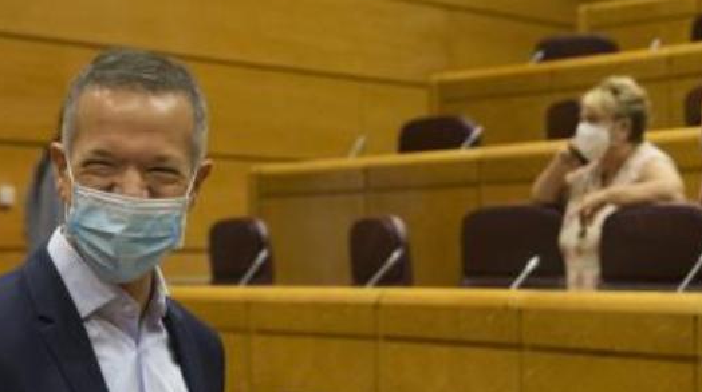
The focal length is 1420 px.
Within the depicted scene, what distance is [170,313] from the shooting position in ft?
4.16

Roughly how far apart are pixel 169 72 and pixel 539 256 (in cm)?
302

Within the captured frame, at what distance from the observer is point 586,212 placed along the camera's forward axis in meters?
3.84

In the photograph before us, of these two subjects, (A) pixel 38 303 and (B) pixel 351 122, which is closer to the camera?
(A) pixel 38 303

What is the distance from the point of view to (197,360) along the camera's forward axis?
127 cm

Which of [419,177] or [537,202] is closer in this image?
[537,202]

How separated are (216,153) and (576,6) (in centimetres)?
298

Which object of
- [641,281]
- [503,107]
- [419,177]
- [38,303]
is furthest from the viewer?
[503,107]

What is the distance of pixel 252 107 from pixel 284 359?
117 inches

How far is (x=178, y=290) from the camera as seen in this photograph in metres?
4.33

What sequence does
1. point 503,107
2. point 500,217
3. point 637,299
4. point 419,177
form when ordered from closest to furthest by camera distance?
point 637,299 < point 500,217 < point 419,177 < point 503,107

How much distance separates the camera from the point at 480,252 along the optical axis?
4.31 meters

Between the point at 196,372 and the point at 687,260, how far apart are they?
2427 mm

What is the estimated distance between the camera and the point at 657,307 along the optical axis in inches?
111

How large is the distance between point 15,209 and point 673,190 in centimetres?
305

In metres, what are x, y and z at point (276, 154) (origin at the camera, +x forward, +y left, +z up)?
(6.80, 0.35, 0.20)

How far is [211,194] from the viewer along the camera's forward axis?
6.37 metres

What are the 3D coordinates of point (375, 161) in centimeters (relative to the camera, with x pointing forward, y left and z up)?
(538, -10, 13)

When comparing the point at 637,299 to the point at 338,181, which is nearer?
the point at 637,299

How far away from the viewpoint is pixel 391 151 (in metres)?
7.21

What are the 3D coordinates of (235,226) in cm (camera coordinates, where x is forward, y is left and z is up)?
(499, 40, -11)

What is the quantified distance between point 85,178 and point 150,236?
7 cm

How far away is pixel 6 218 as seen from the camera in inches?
229
